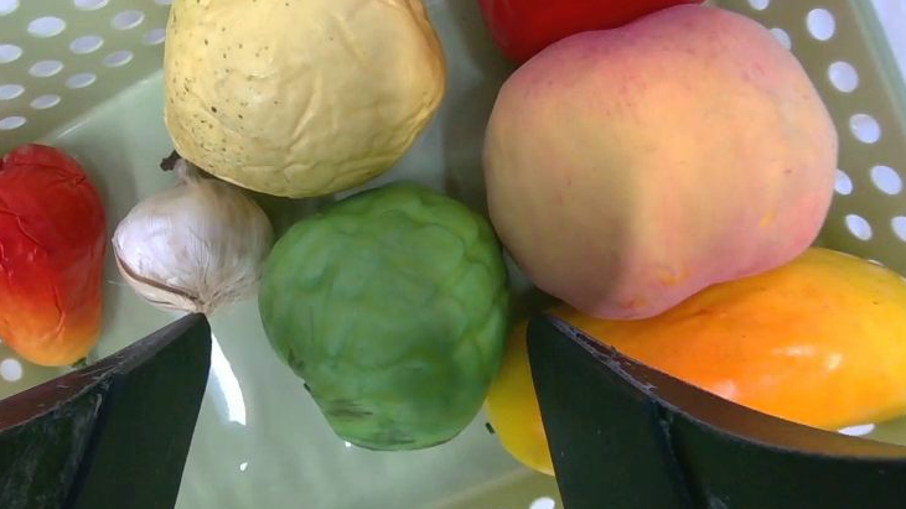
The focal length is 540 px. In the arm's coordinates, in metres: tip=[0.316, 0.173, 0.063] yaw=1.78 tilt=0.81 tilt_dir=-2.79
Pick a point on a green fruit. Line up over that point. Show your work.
Green fruit: pixel (384, 296)
Where the gripper would land: (369, 323)
Error right in the picture ≈ 0.008 m
Error up in the picture ≈ 0.012 m
Picture right, in the arm's axes = (cos(yaw), sin(yaw)) = (cos(1.78), sin(1.78)) = (-0.208, 0.978)
Picture up, in the arm's axes = (-sin(yaw), cos(yaw)) = (-0.978, -0.208)
Move = error right · picture right + error up · picture up = 0.008 · (-0.208, 0.978) + 0.012 · (-0.978, -0.208) = (-0.013, 0.005) m
Goal = tip + move = (0.316, 0.173) + (-0.013, 0.005) = (0.303, 0.178) m
Distance to move = √((-0.013)² + 0.005²) = 0.014 m
Already lined up (within 0.02 m)? 0.014 < 0.02, so yes
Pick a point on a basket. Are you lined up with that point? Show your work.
Basket: pixel (13, 36)
Where the gripper would land: (369, 323)
Error right in the picture ≈ -0.093 m
Error up in the picture ≈ 0.077 m
Picture right, in the arm's axes = (cos(yaw), sin(yaw)) = (cos(1.78), sin(1.78)) = (-0.208, 0.978)
Picture up, in the arm's axes = (-sin(yaw), cos(yaw)) = (-0.978, -0.208)
Move = error right · picture right + error up · picture up = -0.093 · (-0.208, 0.978) + 0.077 · (-0.978, -0.208) = (-0.056, -0.107) m
Goal = tip + move = (0.316, 0.173) + (-0.056, -0.107) = (0.260, 0.066) m
Distance to move = √((-0.056)² + (-0.107)²) = 0.121 m
Lined up (within 0.02 m)? 0.121 ≥ 0.02, so no
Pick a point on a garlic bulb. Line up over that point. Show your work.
Garlic bulb: pixel (195, 234)
Where the gripper would land: (369, 323)
Error right in the picture ≈ -0.050 m
Error up in the picture ≈ 0.024 m
Picture right, in the arm's axes = (cos(yaw), sin(yaw)) = (cos(1.78), sin(1.78)) = (-0.208, 0.978)
Picture up, in the arm's axes = (-sin(yaw), cos(yaw)) = (-0.978, -0.208)
Move = error right · picture right + error up · picture up = -0.050 · (-0.208, 0.978) + 0.024 · (-0.978, -0.208) = (-0.013, -0.054) m
Goal = tip + move = (0.316, 0.173) + (-0.013, -0.054) = (0.303, 0.119) m
Distance to move = √((-0.013)² + (-0.054)²) = 0.056 m
Already lined up (within 0.02 m)? 0.056 ≥ 0.02, so no
